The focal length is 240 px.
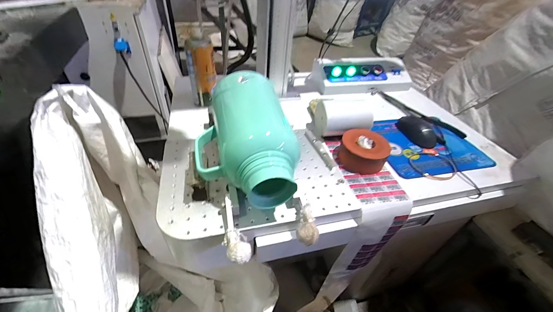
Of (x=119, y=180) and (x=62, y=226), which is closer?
(x=62, y=226)

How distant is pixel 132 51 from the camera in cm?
100.8

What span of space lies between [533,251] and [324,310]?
57.2 centimetres

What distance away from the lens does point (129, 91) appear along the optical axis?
108.4cm

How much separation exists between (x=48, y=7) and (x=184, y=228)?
0.978 meters

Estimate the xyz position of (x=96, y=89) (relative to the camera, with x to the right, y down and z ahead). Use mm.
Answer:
(-780, -288, 1044)

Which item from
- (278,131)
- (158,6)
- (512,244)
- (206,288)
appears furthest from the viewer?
(158,6)

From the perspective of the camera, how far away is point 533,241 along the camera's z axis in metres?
0.551

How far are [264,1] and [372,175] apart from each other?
0.460m

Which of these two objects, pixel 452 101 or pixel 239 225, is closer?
pixel 239 225

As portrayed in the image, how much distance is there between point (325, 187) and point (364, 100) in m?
0.443

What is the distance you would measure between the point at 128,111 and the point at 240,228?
1052 millimetres

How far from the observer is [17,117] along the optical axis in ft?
1.643

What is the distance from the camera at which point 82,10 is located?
2.883ft

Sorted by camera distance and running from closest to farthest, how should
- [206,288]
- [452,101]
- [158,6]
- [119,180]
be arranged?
[119,180] → [206,288] → [452,101] → [158,6]

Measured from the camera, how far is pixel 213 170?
36.7 cm

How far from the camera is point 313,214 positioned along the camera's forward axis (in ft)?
1.323

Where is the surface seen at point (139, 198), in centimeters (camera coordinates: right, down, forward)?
(-36.4, 11.3, 63.8)

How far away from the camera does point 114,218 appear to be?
0.723 meters

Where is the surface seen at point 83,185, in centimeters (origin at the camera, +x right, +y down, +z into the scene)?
(-40.3, 6.1, 50.4)

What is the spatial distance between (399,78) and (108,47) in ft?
3.694

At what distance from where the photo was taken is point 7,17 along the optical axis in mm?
701

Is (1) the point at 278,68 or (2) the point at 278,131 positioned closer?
(2) the point at 278,131
